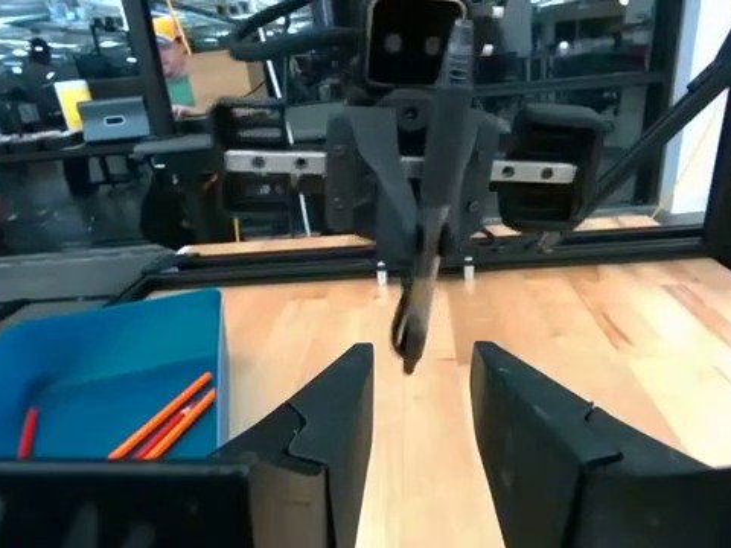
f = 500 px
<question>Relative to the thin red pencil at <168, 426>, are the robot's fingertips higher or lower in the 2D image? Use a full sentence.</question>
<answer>The robot's fingertips are higher in the 2D image.</answer>
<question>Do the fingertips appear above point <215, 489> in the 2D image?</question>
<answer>Yes.</answer>
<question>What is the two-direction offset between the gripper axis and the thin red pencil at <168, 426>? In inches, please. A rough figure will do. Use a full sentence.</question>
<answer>The in-plane displacement from the gripper axis to the thin red pencil at <168, 426> amounts to 7 inches to the left and 7 inches down.</answer>
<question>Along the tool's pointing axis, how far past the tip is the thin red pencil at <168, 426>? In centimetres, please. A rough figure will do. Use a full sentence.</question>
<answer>The fingertips would draw even with the thin red pencil at <168, 426> after a forward move of 22 centimetres.</answer>
